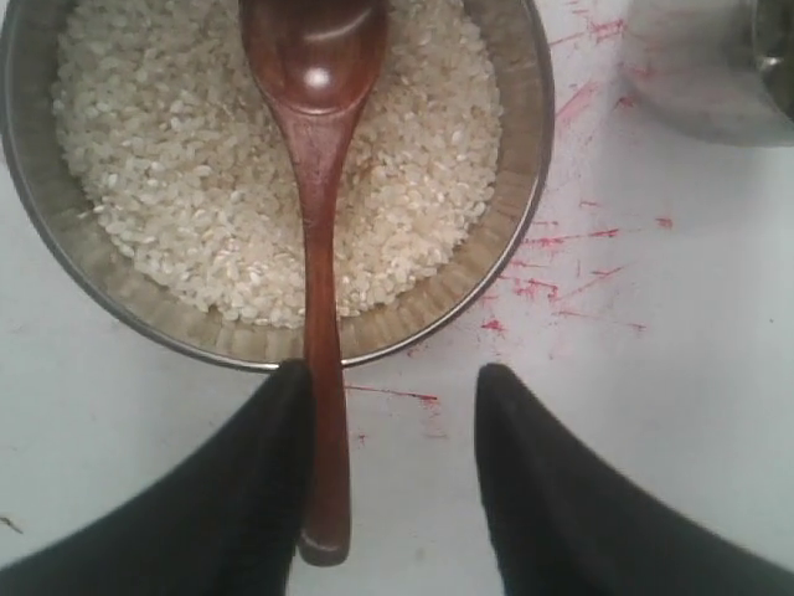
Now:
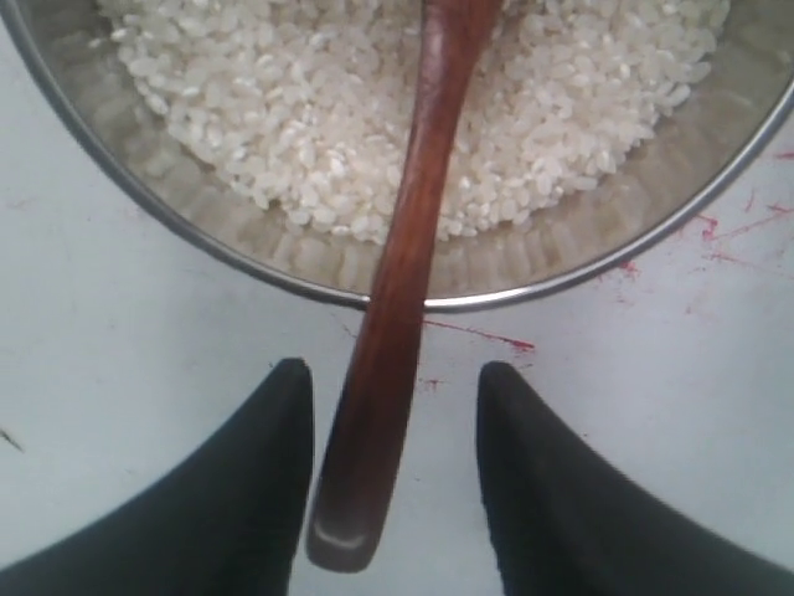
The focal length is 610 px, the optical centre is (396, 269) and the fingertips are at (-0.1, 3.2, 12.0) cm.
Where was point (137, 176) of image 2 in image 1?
[113, 299]
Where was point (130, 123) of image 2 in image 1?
[108, 264]
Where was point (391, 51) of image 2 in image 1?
[286, 198]
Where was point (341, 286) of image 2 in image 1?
[268, 360]
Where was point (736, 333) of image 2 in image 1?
[591, 371]
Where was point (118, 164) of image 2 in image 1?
[100, 292]
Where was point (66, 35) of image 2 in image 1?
[63, 211]
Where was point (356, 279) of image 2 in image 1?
[278, 355]
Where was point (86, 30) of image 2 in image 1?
[76, 207]
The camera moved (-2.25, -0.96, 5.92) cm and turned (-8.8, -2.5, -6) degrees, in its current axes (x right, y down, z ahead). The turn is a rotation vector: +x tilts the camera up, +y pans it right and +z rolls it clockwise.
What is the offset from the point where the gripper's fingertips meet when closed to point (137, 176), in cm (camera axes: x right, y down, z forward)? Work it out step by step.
Match in image 1: (113, 299)
Lens distortion: small
With the camera's turn undone = (113, 299) rotated by (8.8, 2.5, 6) degrees = (146, 177)
Parallax in x = 146 − 137 = 9 px, too small to triangulate
Depth ≈ 11.6 cm
Right of the camera = (x − centre x) × depth ÷ focal length = (137 − 396) × 11.6 ÷ 610 = -4.9 cm
Down from the camera = (y − centre y) × depth ÷ focal length = (176 − 269) × 11.6 ÷ 610 = -1.8 cm
From the fingertips = (right, down, depth) − fingertips = (-4.9, -1.8, 11.6) − (-0.1, 3.2, 12.0) = (-4.8, -5.0, -0.4) cm
Between the fingers? no
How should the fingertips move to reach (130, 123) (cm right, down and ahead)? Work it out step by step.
Match in image 1: (108, 264)
Lens distortion: small, but the point shifts too little to triangulate reliably
Depth ≈ 11.9 cm
Right of the camera = (x − centre x) × depth ÷ focal length = (130 − 396) × 11.9 ÷ 610 = -5.2 cm
Down from the camera = (y − centre y) × depth ÷ focal length = (123 − 269) × 11.9 ÷ 610 = -2.8 cm
From the fingertips = (right, down, depth) − fingertips = (-5.2, -2.8, 11.9) − (-0.1, 3.2, 12.0) = (-5.1, -6.0, -0.1) cm
Between the fingers? no
